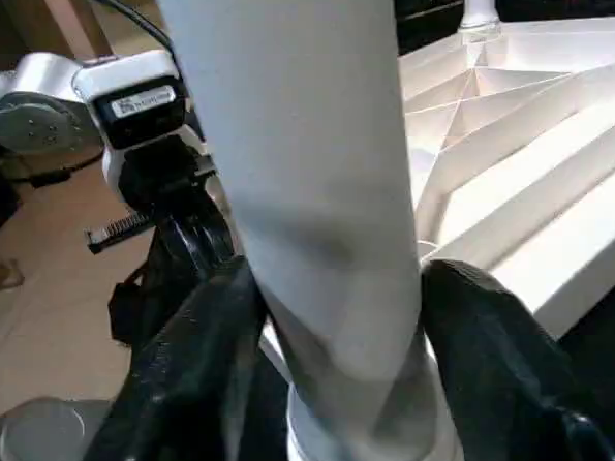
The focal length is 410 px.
- Taking depth into account, what's the distance between the spot at pixel (591, 448) and the ringed collar @ (376, 459)? Use metres. Just the number.
= 0.062
- For this photo, is the spot at pixel (227, 49) or the ringed collar @ (376, 459) closer to the camera?
= spot at pixel (227, 49)
- What's the camera's distance to the spot at pixel (565, 416)? Use metres. Just the number.
= 0.055
- Depth of the spot at pixel (395, 412) minus depth of the spot at pixel (312, 122)? Use metres. Just the number.
= 0.032
- Tell me how far it is between the spot at pixel (531, 435) and the spot at pixel (395, 412). Use metres. Just the number.
= 0.043
